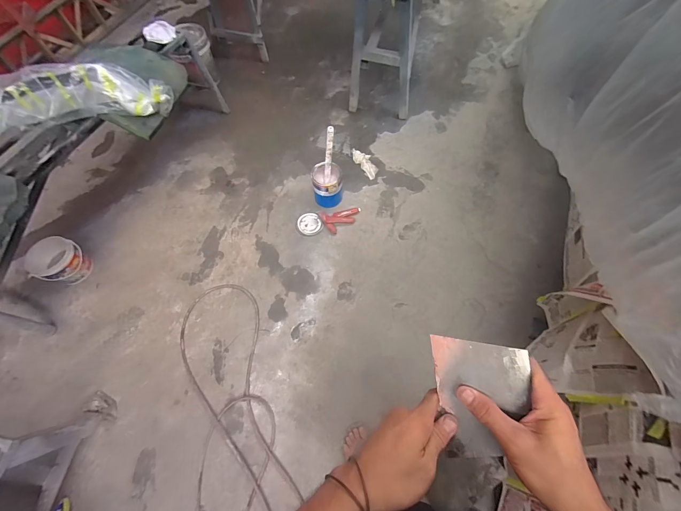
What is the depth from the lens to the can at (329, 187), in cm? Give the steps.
Edge pixels: (322, 161), (330, 208)
Physical span parallel to the image plane ≈ 25.1 cm
Apparent span = √((330 - 322)² + (208 - 161)²) = 48 px
Focal length ≈ 300 px
Distance = focal length × physical span / apparent span = 300 × 25.1 / 48 = 156.9 cm
